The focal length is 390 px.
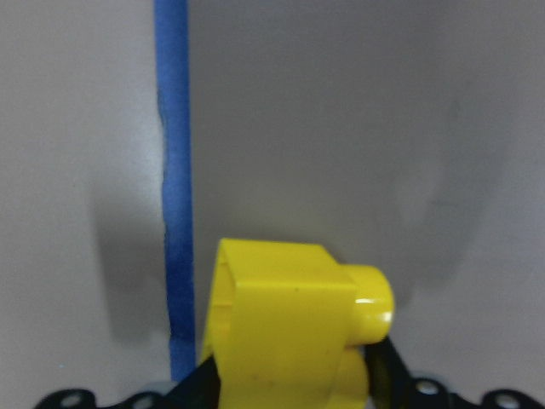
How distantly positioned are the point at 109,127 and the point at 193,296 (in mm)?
69

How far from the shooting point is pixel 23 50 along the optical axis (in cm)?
12.2

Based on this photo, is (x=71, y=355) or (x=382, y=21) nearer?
(x=382, y=21)

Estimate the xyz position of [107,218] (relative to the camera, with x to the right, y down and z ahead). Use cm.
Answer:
(-5.9, 0.4, 14.0)

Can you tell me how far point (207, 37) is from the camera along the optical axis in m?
0.12

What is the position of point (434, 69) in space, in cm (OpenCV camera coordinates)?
(5.4, -4.6, 13.3)

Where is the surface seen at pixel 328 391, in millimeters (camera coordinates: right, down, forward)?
(17, 58, 123)

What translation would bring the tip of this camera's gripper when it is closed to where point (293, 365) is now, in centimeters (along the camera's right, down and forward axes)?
(-0.7, -1.1, -4.5)

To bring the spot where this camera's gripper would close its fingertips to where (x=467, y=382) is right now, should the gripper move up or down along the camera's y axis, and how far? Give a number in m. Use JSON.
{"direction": "down", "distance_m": 0.020}

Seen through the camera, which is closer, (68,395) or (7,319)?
(68,395)

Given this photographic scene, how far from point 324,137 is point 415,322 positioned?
0.09 m

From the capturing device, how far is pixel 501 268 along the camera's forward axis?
15.8 cm

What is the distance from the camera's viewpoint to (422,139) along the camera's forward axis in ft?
0.46

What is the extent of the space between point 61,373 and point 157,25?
137 millimetres

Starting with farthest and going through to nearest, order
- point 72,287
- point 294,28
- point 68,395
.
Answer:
point 72,287, point 294,28, point 68,395

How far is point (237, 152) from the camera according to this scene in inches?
5.38

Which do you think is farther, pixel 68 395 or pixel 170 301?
pixel 170 301

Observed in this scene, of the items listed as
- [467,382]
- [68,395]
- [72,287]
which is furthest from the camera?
[467,382]

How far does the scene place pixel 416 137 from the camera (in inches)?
5.49

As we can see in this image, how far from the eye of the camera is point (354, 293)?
0.12 metres

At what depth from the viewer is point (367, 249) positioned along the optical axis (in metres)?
0.15

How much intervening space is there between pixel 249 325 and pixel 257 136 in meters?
0.06

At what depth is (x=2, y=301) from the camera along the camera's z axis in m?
0.15

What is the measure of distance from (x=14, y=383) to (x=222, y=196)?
115 mm

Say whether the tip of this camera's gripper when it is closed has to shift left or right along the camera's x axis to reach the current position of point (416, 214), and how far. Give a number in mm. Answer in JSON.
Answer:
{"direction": "right", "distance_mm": 41}

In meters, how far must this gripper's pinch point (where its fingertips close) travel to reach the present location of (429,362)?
0.06

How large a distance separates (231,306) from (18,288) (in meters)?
0.08
